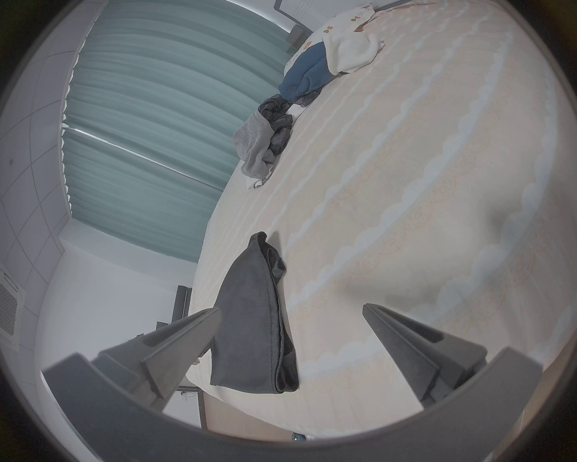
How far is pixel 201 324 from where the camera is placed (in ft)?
0.223

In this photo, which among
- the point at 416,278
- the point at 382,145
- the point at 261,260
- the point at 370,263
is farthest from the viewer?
the point at 261,260

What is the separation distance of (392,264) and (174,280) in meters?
2.880

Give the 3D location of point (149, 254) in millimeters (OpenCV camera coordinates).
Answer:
(-2317, 377, 2047)

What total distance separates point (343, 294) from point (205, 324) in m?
0.112

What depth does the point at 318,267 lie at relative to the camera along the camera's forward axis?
0.548 feet

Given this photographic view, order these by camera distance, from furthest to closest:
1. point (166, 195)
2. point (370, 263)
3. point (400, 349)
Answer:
point (166, 195) > point (370, 263) > point (400, 349)

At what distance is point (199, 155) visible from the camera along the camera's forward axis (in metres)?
1.377

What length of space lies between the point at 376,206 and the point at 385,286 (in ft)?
0.234

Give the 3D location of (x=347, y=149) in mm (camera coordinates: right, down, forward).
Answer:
(79, -110, 187)

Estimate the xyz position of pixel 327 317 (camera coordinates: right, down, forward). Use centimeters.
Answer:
(3.7, 8.2, 13.5)

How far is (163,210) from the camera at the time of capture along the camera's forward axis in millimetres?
1680

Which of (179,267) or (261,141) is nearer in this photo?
(261,141)

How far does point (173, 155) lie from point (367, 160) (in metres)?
1.852

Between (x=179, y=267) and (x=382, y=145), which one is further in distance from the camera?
(x=179, y=267)

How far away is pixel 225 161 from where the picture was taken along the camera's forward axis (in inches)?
58.72

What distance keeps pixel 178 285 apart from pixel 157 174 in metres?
1.714

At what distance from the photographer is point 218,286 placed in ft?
1.547

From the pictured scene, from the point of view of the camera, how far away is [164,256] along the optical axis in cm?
221.5

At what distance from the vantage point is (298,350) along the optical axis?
144mm

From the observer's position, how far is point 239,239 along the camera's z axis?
435mm

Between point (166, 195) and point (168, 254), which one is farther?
point (168, 254)

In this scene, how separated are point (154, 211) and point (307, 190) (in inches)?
89.90
